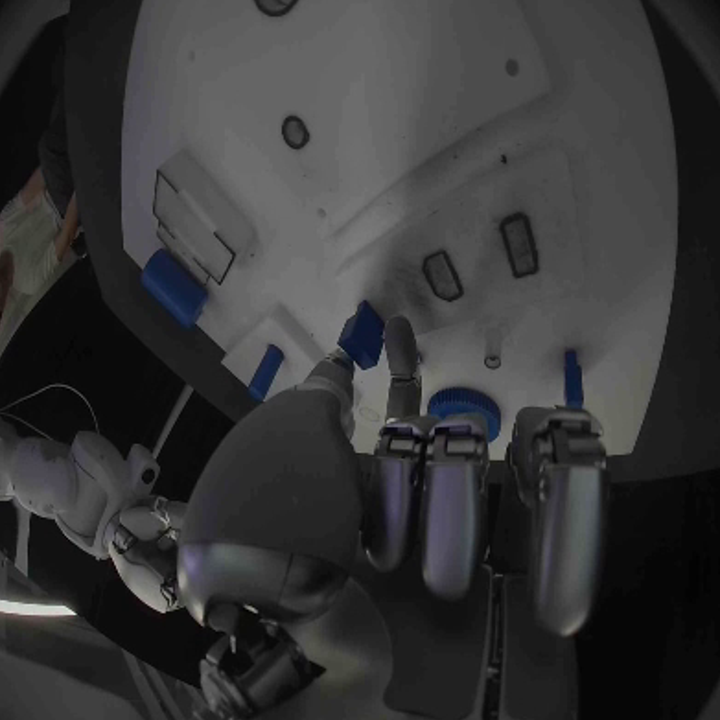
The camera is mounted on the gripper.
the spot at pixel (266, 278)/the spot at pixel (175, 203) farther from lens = spot at pixel (266, 278)
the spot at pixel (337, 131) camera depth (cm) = 8.7
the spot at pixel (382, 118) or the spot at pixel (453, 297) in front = spot at pixel (382, 118)
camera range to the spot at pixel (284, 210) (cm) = 13.2
